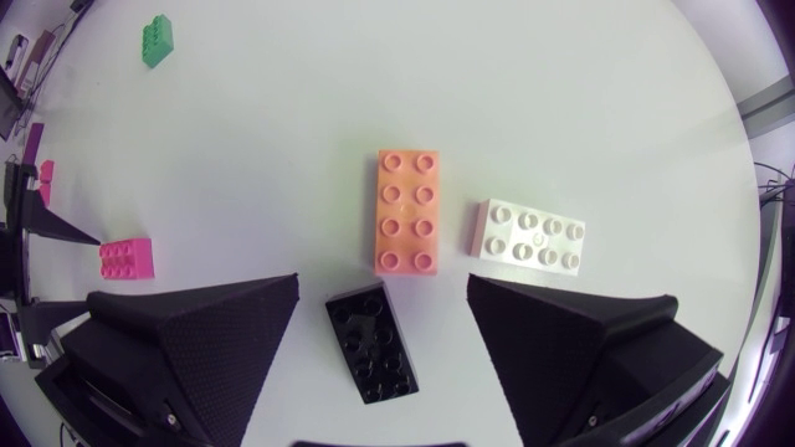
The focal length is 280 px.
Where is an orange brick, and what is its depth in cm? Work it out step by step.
Position in the image: (408, 212)
Edge pixels: (405, 275), (409, 150)
Apparent span = √((409 - 405)² + (275 - 150)²) = 125 px
True span ≈ 6.2 cm
Depth = focal length × true span / apparent span = 280 × 6.2 / 125 = 13.9 cm
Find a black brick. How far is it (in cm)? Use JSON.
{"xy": [377, 342], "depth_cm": 13.0}
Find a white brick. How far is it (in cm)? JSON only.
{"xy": [532, 236], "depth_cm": 13.3}
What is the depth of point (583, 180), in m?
0.155
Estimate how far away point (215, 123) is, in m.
0.171
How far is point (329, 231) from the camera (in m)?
0.158
